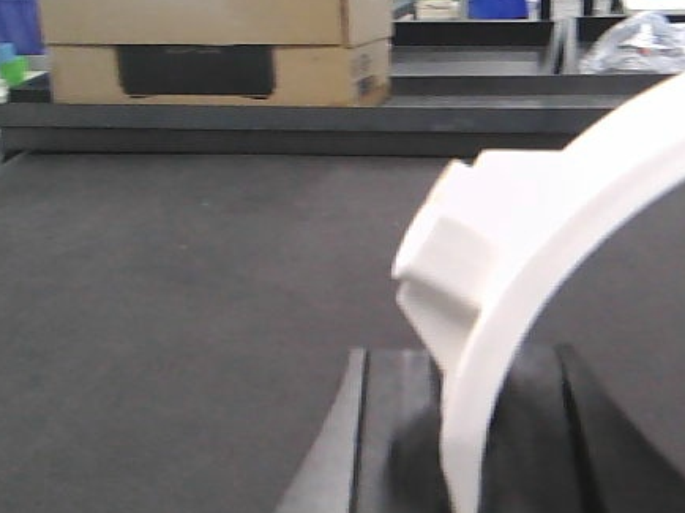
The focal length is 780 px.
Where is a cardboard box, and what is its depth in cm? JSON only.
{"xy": [251, 27], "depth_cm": 109.3}
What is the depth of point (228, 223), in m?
0.956
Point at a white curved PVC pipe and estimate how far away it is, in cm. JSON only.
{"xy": [504, 226], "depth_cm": 9.1}
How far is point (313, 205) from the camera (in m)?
0.990
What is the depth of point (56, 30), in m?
1.140
